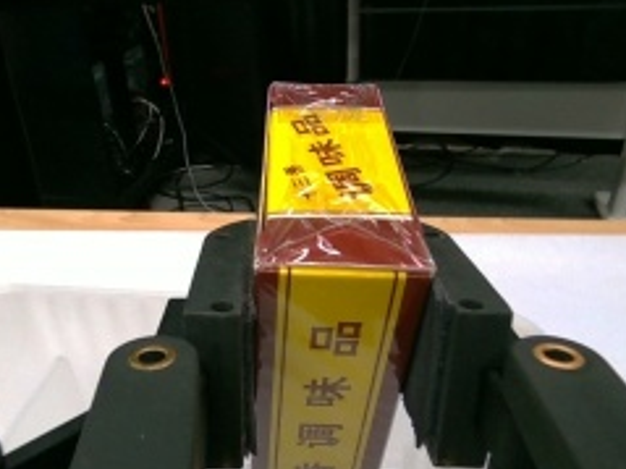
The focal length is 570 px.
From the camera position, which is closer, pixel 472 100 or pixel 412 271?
pixel 412 271

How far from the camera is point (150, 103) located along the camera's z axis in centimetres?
188.7

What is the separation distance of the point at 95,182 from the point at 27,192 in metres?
0.19

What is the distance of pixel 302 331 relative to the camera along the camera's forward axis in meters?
0.09

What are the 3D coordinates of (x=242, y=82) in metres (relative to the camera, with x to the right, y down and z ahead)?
(-0.220, -0.468, 1.753)

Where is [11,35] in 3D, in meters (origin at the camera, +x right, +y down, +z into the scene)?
(-0.734, -0.486, 1.341)

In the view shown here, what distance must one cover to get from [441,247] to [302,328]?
2.7 cm

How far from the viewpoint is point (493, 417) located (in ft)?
0.25

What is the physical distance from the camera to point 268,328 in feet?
0.28

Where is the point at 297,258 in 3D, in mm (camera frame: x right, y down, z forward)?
(-2, 3, 82)

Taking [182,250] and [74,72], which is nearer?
[182,250]

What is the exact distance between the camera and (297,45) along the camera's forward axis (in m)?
1.89

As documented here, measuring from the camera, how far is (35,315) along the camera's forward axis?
23.8 cm

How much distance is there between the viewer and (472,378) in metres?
0.08

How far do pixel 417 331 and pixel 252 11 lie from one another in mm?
1671

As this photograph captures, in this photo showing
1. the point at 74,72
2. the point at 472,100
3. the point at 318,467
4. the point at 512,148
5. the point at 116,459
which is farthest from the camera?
the point at 512,148

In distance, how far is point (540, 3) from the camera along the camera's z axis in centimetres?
165.2

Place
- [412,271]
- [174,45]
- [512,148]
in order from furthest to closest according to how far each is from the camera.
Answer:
[512,148] > [174,45] > [412,271]

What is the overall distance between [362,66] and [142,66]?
0.75 meters

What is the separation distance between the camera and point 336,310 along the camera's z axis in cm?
8.4

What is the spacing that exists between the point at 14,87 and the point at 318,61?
36.40 inches

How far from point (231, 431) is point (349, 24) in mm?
1554
